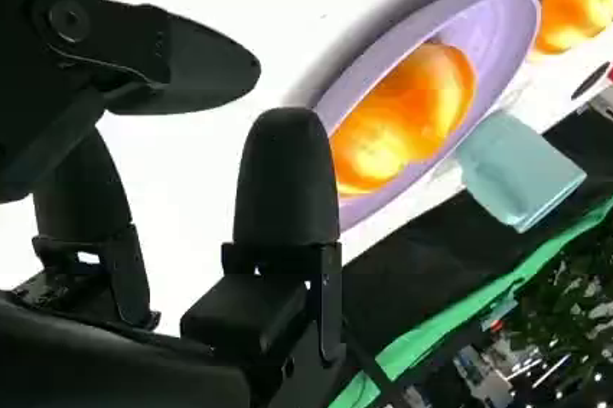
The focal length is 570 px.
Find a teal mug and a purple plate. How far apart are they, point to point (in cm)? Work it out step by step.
Teal mug: pixel (515, 170), depth ~ 49.7 cm
Purple plate: pixel (489, 25), depth ~ 33.2 cm
Difference across the image ~ 11.3 cm
Depth difference = 49.7 - 33.2 = 16.5 cm
Distance = sqrt(difference across the image**2 + depth difference**2) = sqrt(11.3**2 + 16.5**2) = 20.0 cm
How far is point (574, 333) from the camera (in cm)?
413.0
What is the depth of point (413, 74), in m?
0.274
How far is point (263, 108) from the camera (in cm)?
26.5
